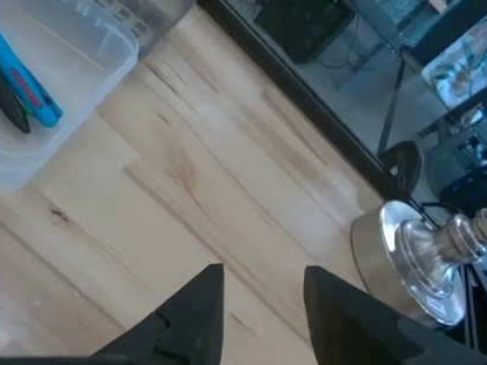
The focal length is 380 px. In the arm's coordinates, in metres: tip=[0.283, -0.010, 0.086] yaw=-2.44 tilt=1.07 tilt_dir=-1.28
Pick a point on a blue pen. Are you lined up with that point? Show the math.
Blue pen: at (15, 68)
Going straight down, the gripper lands at: (118, 353)
Gap right in the picture ≈ -0.087 m
Gap up in the picture ≈ 0.134 m
Picture right, in the arm's axes = (cos(yaw), sin(yaw)) = (cos(-2.44), sin(-2.44)) = (-0.764, -0.645)
Picture up, in the arm's axes = (-sin(yaw), cos(yaw)) = (0.645, -0.764)
Move = gap right × picture right + gap up × picture up = -0.087 × (-0.764, -0.645) + 0.134 × (0.645, -0.764) = (0.153, -0.046) m
Target = tip + move = (0.283, -0.010) + (0.153, -0.046) = (0.436, -0.056) m
Length of the move = √(0.153² + (-0.046)²) = 0.160 m
Lined up (within 0.02 m)? 0.160 ≥ 0.02, so no
